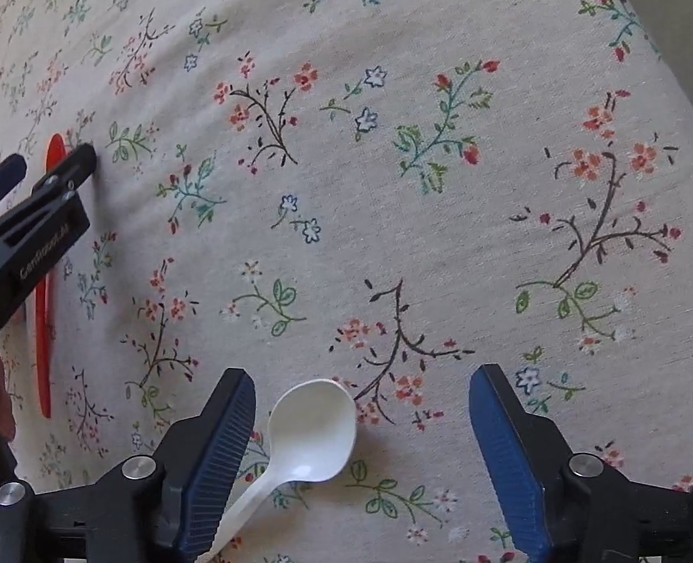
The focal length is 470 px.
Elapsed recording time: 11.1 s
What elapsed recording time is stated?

The stated elapsed recording time is 11.1 s.

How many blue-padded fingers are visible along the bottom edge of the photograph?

There are two blue-padded fingers.

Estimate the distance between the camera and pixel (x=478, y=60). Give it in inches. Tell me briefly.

Looks like 5.7in.

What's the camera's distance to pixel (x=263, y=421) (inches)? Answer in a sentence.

Pixel (x=263, y=421) sits about 7.4in away.

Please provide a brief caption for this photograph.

White spoon on a floral cloth

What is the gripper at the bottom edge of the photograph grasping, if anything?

Nothing

